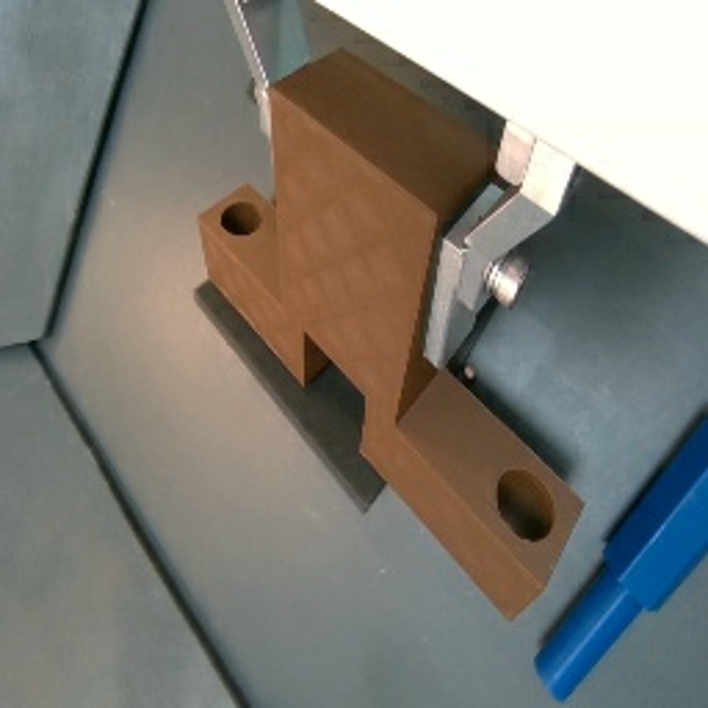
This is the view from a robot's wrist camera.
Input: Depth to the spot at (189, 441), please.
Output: around 27.7 cm
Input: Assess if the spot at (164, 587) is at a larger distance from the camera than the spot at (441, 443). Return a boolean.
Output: true
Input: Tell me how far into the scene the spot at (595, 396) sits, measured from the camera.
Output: around 17.3 cm
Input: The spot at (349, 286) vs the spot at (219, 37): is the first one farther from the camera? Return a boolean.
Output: false
